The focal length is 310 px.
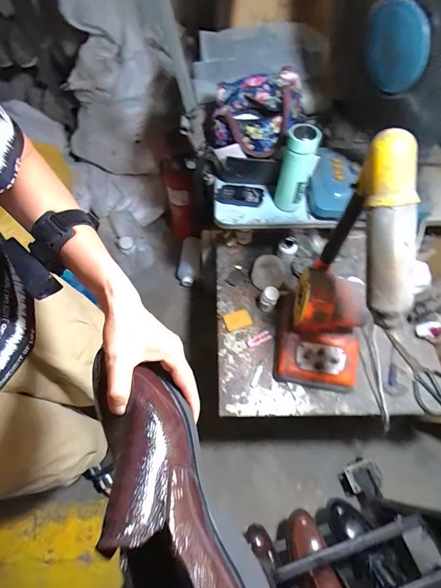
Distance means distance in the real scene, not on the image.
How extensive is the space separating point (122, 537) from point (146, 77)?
1.39 meters

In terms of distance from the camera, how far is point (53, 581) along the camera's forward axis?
89.1 cm

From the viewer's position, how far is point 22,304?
1.387 feet

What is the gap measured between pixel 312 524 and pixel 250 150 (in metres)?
0.97

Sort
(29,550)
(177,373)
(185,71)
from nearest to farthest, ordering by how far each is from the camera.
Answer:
(177,373) < (185,71) < (29,550)

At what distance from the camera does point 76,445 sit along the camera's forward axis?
0.64 m

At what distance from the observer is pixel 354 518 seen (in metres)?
0.84

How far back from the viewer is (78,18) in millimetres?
1054

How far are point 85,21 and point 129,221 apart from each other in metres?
0.67

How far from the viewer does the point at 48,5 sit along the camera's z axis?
1186mm

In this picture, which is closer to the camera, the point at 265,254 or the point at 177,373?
the point at 177,373

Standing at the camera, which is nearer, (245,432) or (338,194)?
(338,194)

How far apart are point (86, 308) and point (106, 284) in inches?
13.83

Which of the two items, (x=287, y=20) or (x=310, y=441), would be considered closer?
(x=287, y=20)

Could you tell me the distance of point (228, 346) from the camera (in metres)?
0.82

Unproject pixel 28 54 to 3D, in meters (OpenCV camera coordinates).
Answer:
(-0.737, -0.920, 1.187)

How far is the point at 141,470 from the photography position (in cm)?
24.0

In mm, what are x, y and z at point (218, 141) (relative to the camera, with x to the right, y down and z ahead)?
(-6, -374, 757)

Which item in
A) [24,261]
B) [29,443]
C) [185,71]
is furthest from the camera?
[185,71]

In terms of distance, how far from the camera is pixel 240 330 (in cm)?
83.7

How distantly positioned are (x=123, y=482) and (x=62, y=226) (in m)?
0.24

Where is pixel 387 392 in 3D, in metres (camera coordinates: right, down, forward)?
(0.407, 0.240, 0.753)

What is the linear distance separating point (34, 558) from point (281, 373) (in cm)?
93.9
